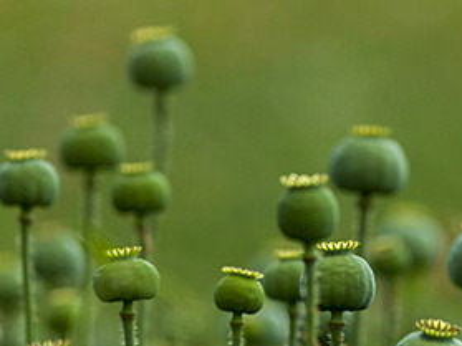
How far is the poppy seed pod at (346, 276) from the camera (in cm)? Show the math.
Edges: (348, 239), (348, 312)
Physical size ≈ 3.4 cm
Apparent size = 312 - 239 = 73 px
Focal length ≈ 5900 px
Distance from the camera = focal length * physical size / apparent size = 5900 * 3.4 / 73 = 274.8 cm
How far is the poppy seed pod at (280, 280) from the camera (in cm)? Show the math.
Edges: (287, 249), (287, 304)
Physical size ≈ 2.7 cm
Apparent size = 304 - 249 = 55 px
Distance from the camera = focal length * physical size / apparent size = 5900 * 2.7 / 55 = 289.6 cm
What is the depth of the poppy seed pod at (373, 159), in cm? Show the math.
Edges: (327, 167), (410, 167)
Physical size ≈ 4.2 cm
Apparent size = 410 - 327 = 83 px
Distance from the camera = focal length * physical size / apparent size = 5900 * 4.2 / 83 = 298.6 cm
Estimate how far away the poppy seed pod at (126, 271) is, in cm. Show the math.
Edges: (92, 275), (160, 275)
Physical size ≈ 3.2 cm
Apparent size = 160 - 92 = 68 px
Distance from the camera = focal length * physical size / apparent size = 5900 * 3.2 / 68 = 277.6 cm
